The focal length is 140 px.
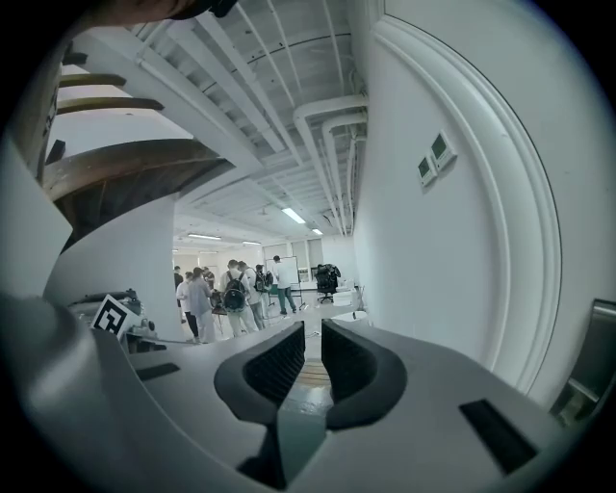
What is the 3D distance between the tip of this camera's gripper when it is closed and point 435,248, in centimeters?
53.9

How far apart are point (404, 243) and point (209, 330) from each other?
3.286 m

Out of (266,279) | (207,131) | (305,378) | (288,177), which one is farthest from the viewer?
(266,279)

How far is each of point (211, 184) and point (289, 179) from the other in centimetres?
116.4

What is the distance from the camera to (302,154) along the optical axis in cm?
138.7

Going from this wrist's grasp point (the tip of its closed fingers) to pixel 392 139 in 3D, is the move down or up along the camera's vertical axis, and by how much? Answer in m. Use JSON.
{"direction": "up", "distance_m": 0.597}

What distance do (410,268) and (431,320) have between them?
0.288 m

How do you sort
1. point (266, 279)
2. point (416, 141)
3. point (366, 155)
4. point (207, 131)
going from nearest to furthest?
point (416, 141) < point (207, 131) < point (366, 155) < point (266, 279)

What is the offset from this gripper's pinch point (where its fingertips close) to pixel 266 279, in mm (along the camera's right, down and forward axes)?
(-889, 555, 2659)

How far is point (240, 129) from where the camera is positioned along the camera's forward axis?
113.0 cm

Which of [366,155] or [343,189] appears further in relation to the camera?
[343,189]

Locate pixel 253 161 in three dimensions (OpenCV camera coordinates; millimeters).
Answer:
(-632, -959, 1387)

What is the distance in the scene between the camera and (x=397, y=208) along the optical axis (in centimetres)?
75.0

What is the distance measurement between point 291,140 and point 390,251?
1.243 meters

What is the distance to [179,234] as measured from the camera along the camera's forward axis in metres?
3.076

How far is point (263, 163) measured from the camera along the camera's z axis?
146.1 centimetres

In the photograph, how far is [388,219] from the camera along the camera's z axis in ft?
3.151

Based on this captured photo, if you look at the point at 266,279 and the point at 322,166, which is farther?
the point at 266,279

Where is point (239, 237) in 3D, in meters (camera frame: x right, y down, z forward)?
(-2.016, -0.324, 3.799)

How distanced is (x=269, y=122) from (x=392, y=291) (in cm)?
167.3

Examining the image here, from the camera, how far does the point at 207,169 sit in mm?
1513

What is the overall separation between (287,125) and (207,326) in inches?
132.69

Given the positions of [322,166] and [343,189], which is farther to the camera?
[343,189]

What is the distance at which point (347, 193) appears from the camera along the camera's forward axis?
2.120 m

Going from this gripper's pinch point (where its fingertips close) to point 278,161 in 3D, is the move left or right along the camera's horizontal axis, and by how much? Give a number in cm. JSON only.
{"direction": "left", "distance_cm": 36.5}

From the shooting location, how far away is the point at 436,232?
0.398 m

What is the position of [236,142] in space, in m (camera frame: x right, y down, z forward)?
(-0.687, -0.978, 1.065)
